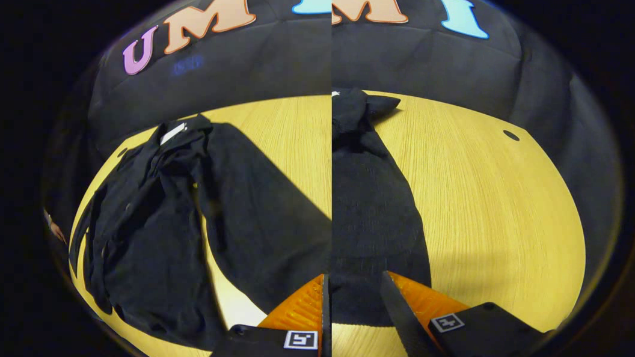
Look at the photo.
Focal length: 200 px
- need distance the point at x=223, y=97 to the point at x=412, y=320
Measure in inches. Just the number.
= 32.1
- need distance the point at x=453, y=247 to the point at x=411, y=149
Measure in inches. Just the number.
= 8.0
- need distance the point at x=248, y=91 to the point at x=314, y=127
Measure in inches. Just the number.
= 16.4
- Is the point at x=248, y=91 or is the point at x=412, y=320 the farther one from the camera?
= point at x=248, y=91
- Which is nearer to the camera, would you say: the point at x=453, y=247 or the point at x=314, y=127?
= point at x=453, y=247
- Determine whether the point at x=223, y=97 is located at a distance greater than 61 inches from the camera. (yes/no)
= No
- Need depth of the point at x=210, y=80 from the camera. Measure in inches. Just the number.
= 22.5
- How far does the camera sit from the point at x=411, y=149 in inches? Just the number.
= 12.7
